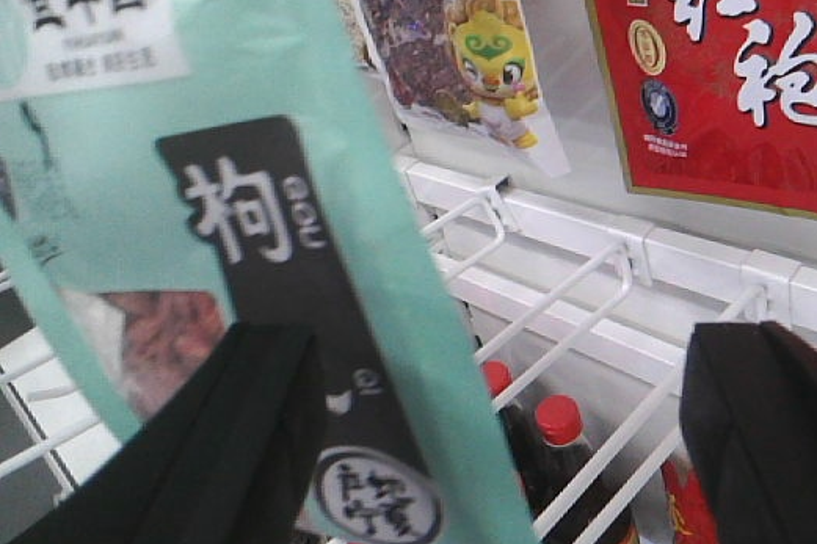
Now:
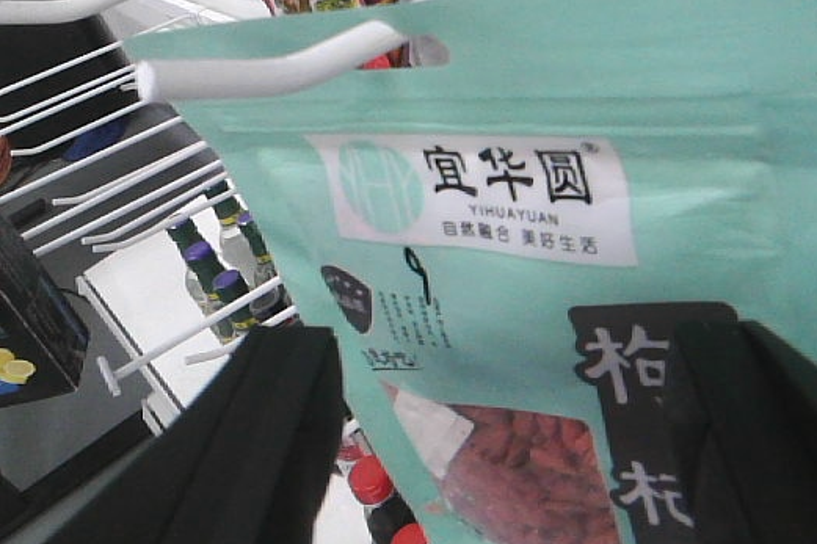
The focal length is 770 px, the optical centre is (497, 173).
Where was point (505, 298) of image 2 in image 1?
[110, 144]
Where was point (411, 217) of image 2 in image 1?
[21, 65]
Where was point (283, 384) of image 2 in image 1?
on the gripper
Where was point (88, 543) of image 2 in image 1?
on the gripper
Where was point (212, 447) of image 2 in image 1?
on the gripper
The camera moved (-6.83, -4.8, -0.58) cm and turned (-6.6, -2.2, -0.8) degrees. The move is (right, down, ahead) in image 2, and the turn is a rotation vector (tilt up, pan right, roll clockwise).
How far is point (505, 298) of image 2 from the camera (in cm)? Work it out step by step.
In image 1: (110, 144)
Lens distortion: small
With the camera's turn undone = (110, 144) rotated by (6.6, 2.2, 0.8) degrees = (143, 51)
Shift in x = 143 − 505 = -362 px
Pixels from centre = 143 − 497 = -354 px
Depth = (focal length × move right − pixels from centre × move ahead) ÷ shift = (770 × (-6.83) − (-354) × (-0.58)) ÷ (-362) = (-5259.1 − 205.32) ÷ (-362) = -5464.42 ÷ (-362) = 15.1 cm
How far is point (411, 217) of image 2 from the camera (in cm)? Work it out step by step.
In image 1: (21, 65)
Lens distortion: small
With the camera's turn undone = (21, 65) rotated by (6.6, 2.2, 0.8) degrees = (53, -30)
Shift in x = 53 − 411 = -358 px
Pixels from centre = 53 − 497 = -444 px
Depth = (focal length × move right − pixels from centre × move ahead) ÷ shift = (770 × (-6.83) − (-444) × (-0.58)) ÷ (-358) = (-5259.1 − 257.52) ÷ (-358) = -5516.62 ÷ (-358) = 15.4 cm
